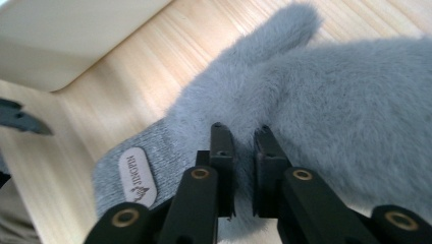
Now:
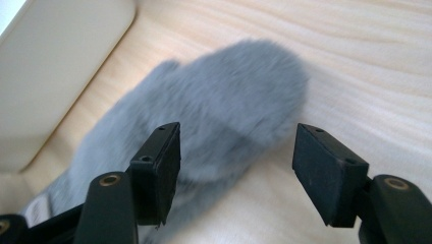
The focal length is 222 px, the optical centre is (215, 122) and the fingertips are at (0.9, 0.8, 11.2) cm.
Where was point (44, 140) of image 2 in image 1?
[90, 64]
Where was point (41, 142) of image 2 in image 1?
[86, 66]
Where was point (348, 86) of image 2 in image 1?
out of view
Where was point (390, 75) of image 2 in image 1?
out of view
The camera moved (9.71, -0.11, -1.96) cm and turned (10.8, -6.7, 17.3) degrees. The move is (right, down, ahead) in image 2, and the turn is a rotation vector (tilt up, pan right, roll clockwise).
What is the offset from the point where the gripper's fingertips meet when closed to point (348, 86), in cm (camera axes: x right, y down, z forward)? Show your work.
Match in image 1: out of view, so can't triangulate
Depth ~ 15.9 cm
Right of the camera ~ 9.7 cm
Down from the camera ~ -2.6 cm
From the fingertips = (right, down, depth) - fingertips = (9.7, -2.6, 15.9) - (0.9, 0.8, 11.2) = (8.8, -3.4, 4.7) cm
Between the fingers? no
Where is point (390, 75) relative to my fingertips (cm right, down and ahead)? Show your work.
Match in image 1: out of view, so can't triangulate
Depth ~ 15.1 cm
Right of the camera ~ 12.1 cm
Down from the camera ~ -3.3 cm
From the fingertips = (right, down, depth) - fingertips = (12.1, -3.3, 15.1) - (0.9, 0.8, 11.2) = (11.2, -4.1, 3.9) cm
Between the fingers? no
